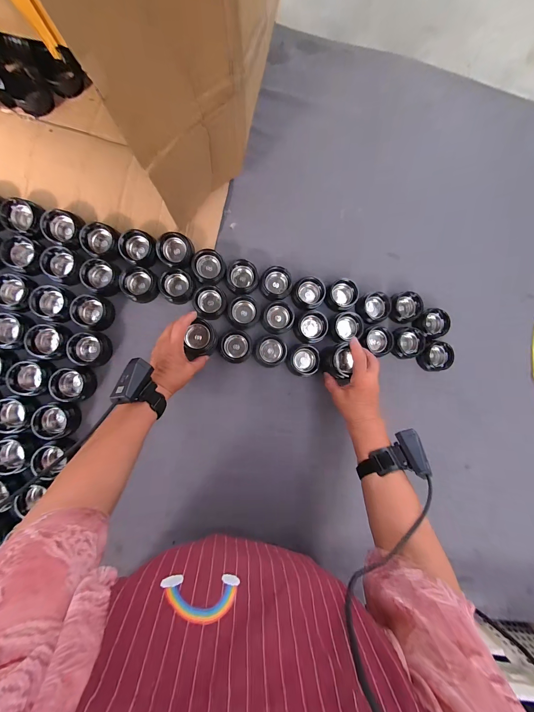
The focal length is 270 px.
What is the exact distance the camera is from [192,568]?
0.248 metres

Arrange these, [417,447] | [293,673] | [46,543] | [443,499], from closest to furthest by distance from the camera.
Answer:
[293,673] < [46,543] < [417,447] < [443,499]

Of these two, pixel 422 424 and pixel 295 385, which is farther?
pixel 422 424

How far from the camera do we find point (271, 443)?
0.586m

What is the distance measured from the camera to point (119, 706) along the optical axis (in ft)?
0.510

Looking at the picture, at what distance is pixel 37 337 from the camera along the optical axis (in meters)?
0.495

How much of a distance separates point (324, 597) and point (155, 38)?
0.570 m

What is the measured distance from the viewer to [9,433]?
0.472m

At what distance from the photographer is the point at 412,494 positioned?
38.8 centimetres

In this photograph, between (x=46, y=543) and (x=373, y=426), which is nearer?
(x=46, y=543)

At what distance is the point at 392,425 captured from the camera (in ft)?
2.137

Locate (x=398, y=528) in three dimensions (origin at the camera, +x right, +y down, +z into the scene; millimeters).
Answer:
(182, 240, 374)

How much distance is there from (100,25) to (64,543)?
47.5 centimetres

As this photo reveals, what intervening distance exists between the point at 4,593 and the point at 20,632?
38 millimetres

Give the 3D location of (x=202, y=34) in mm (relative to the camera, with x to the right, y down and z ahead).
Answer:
(-72, -356, 292)

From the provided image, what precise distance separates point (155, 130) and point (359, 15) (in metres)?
2.281

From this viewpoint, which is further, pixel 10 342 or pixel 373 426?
pixel 10 342

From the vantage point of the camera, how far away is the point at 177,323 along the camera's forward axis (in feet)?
1.449

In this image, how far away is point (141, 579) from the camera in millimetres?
236

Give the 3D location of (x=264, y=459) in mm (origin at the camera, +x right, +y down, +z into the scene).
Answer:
(-5, 224, 586)

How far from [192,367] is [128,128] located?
32.6cm

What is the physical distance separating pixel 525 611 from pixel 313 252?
92.7 centimetres

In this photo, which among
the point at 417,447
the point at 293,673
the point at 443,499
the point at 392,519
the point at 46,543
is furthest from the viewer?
the point at 443,499
